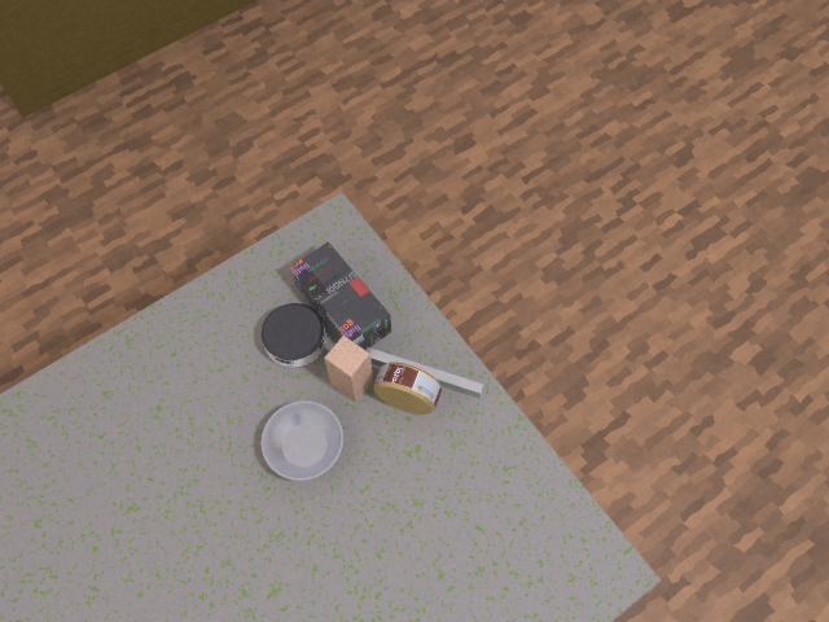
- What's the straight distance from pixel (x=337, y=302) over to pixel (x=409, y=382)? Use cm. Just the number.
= 16.1
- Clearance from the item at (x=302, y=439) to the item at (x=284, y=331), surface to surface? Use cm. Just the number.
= 5.8
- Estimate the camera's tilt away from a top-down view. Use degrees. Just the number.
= 26
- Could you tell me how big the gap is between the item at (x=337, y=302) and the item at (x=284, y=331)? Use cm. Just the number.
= 0.6
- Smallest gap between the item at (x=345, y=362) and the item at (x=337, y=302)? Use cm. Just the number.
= 1.1
